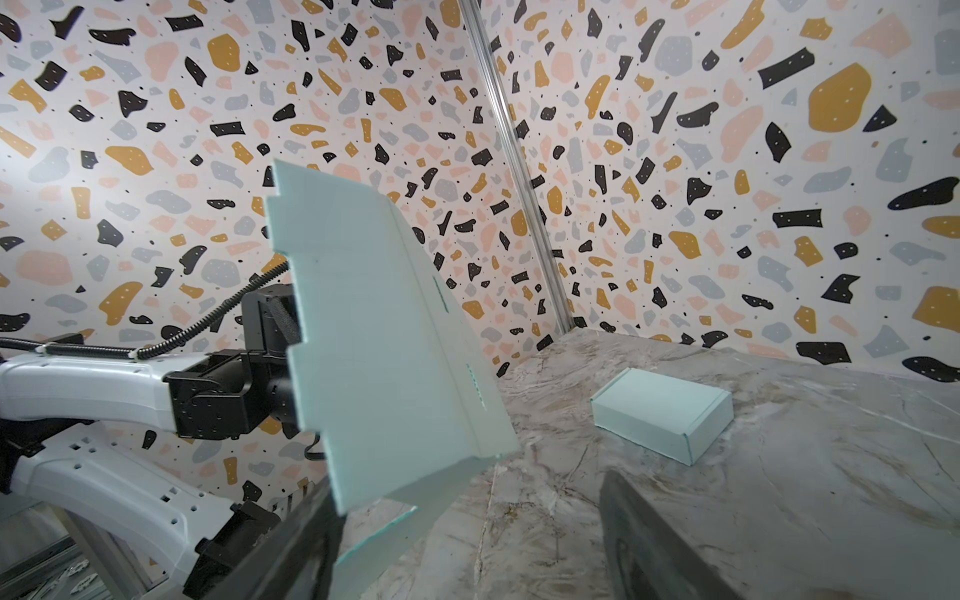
Does the finished light blue box near column 663, row 413 measure under 4.7 cm across?
[A] Yes
[B] No
Answer: B
left or right: which way does the blank go to reach the finished light blue box near column 663, row 413?
[A] right
[B] left
Answer: A
Which is true of the blank compared with the finished light blue box near column 663, row 413: it is farther from the camera, or it is closer to the camera?
[A] farther
[B] closer
Answer: B
